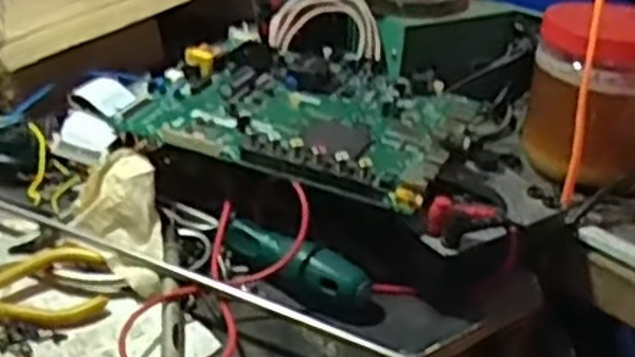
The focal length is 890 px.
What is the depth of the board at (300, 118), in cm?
58.2
